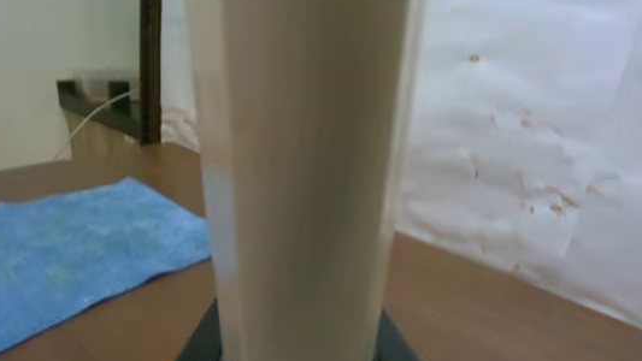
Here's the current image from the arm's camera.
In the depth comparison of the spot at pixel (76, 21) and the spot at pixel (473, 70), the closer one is the spot at pixel (473, 70).
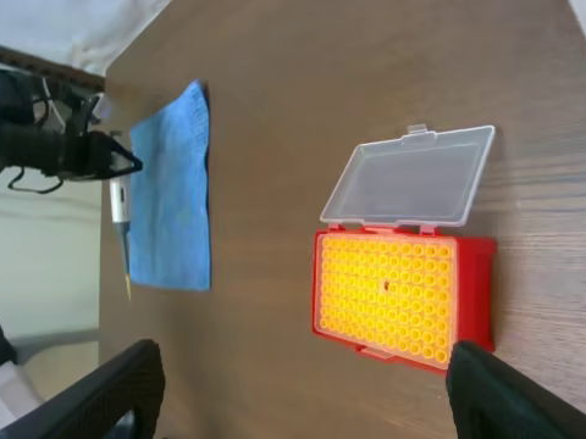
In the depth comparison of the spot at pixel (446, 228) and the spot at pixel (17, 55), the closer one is the spot at pixel (446, 228).
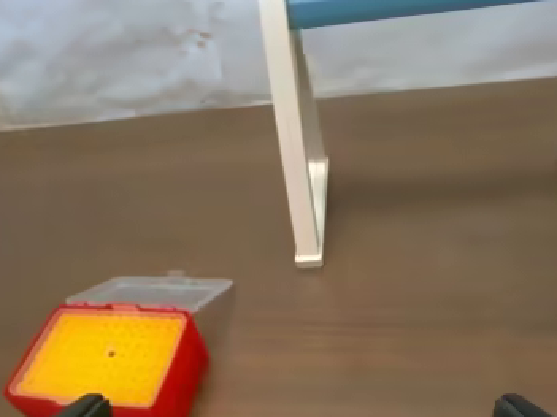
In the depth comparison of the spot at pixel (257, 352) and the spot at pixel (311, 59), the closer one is the spot at pixel (257, 352).
